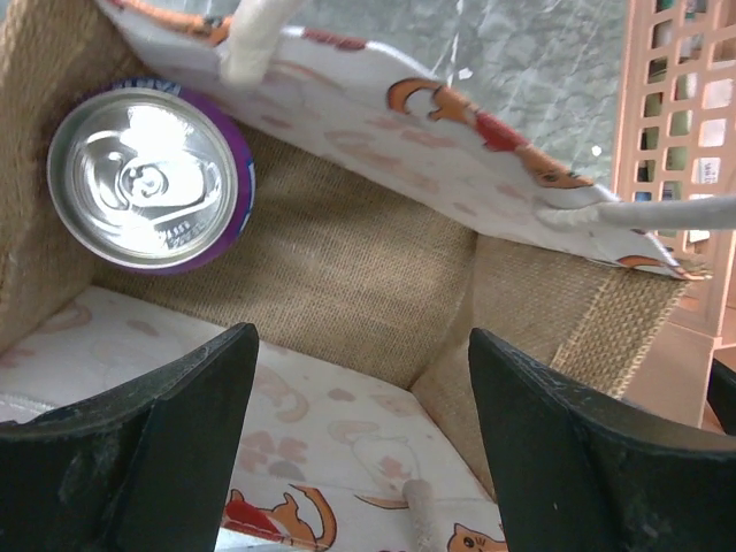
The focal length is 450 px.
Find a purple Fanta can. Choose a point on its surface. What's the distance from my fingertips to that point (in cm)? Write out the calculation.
Where the fingertips would meet: at (370, 335), depth ≈ 14.9 cm
Purple Fanta can: at (152, 177), depth ≈ 14.2 cm
Forward = object depth − fingertip depth = 14.2 − 14.9 = -0.7 cm
Right of the fingertips ≈ -6.9 cm
Down from the fingertips ≈ -5.1 cm
Straight-line distance = √(forward² + right² + down²) = √((-0.7)² + (-6.9)² + (-5.1)²) = 8.6 cm
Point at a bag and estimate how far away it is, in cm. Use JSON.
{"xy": [399, 235], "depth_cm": 28.4}
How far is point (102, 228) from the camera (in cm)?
14.2
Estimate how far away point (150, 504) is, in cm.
7.5
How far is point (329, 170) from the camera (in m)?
0.263
